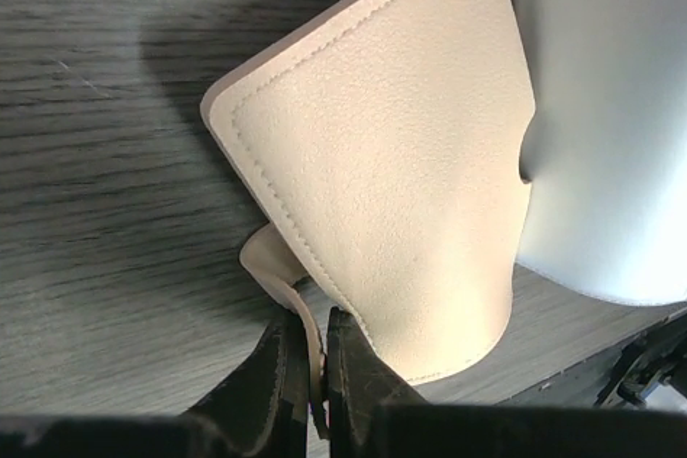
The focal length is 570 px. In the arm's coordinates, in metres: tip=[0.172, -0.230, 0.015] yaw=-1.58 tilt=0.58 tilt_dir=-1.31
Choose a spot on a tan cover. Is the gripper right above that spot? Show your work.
Tan cover: at (399, 186)
Spot straight below the gripper: (305, 305)
Gap right in the picture ≈ 0.011 m
Gap up in the picture ≈ 0.046 m
Picture right, in the arm's axes = (cos(yaw), sin(yaw)) = (cos(-1.58), sin(-1.58)) = (-0.009, -1.000)
Picture up, in the arm's axes = (-sin(yaw), cos(yaw)) = (1.000, -0.009)
Move = gap right * picture right + gap up * picture up = 0.011 * (-0.009, -1.000) + 0.046 * (1.000, -0.009) = (0.046, -0.011) m
New position = tip + move = (0.172, -0.230) + (0.046, -0.011) = (0.218, -0.241) m
Distance to move = sqrt(0.046^2 + (-0.011)^2) = 0.047 m
Lined up (within 0.02 m)? 0.047 >= 0.02, so no
